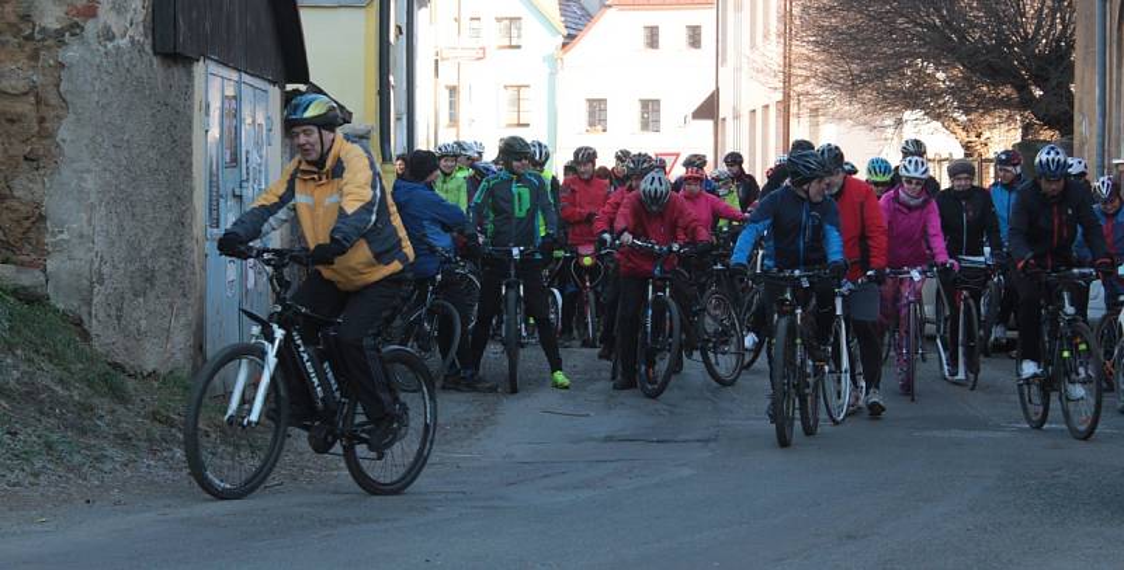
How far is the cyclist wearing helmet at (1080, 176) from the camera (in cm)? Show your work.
Edges: (1084, 159), (1090, 191)
Real span ≈ 27.9 cm
Span in the image = √((1090 - 1084)² + (191 - 159)²) = 33 px
Focal length ≈ 1910 px
Distance = focal length · real span / span in the image = 1910 · 27.9 / 33 = 1614.8 cm
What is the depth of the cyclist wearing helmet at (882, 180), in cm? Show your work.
Edges: (880, 157), (880, 198)
Real span ≈ 34.8 cm
Span in the image = 198 - 157 = 41 px
Distance = focal length · real span / span in the image = 1910 · 34.8 / 41 = 1621.2 cm
